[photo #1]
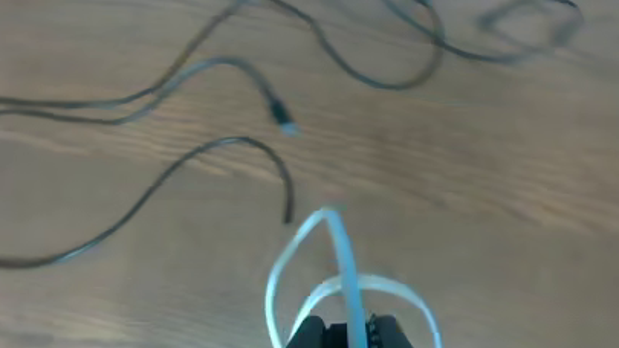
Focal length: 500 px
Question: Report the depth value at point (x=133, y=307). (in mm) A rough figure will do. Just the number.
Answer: 514

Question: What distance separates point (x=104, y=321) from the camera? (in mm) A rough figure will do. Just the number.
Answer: 511

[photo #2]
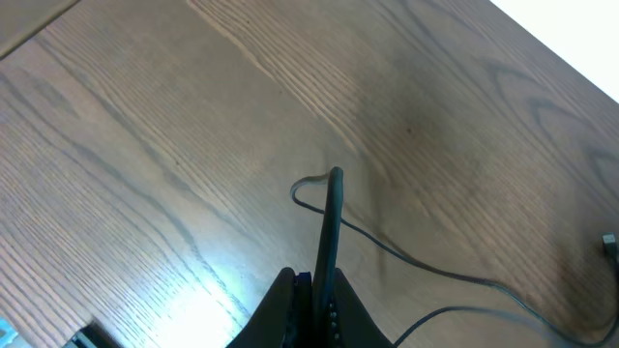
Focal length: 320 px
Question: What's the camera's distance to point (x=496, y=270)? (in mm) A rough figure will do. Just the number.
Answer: 429

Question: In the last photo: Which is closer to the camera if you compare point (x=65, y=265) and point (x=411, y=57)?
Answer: point (x=65, y=265)

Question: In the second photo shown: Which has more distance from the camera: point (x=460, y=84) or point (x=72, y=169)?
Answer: point (x=460, y=84)

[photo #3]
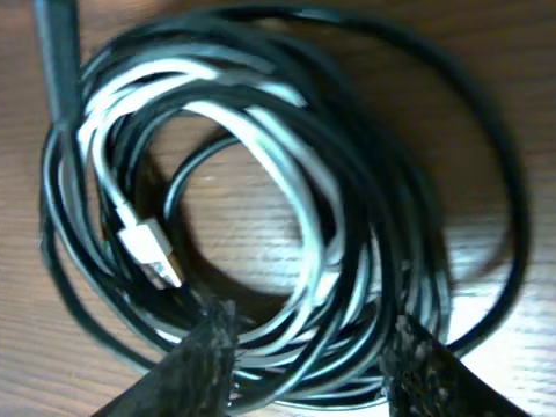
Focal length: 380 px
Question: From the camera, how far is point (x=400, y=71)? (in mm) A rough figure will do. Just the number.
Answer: 99

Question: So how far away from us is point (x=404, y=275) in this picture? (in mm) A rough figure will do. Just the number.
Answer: 103

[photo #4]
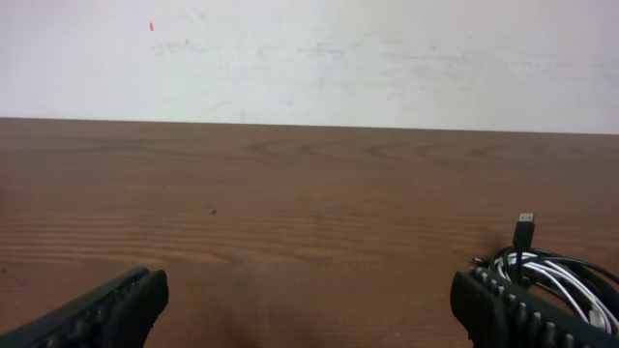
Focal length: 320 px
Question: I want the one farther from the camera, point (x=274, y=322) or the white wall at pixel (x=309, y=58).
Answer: white wall at pixel (x=309, y=58)

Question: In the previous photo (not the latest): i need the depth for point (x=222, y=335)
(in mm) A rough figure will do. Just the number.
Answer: 94

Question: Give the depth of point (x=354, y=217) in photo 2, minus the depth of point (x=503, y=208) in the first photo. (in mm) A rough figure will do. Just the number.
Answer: -103

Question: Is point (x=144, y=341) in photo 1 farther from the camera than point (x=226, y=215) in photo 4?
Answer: Yep

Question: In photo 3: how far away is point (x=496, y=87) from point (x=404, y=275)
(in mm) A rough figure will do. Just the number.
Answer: 54

